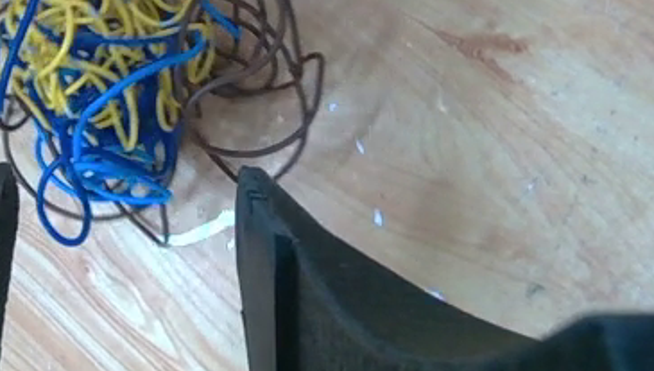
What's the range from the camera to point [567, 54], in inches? 8.6in
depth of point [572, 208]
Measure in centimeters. 22.2cm
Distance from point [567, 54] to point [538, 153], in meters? 0.027m
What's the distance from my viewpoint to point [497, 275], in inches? 8.9in
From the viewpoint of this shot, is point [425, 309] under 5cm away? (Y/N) N
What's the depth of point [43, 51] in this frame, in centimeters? 18.8cm
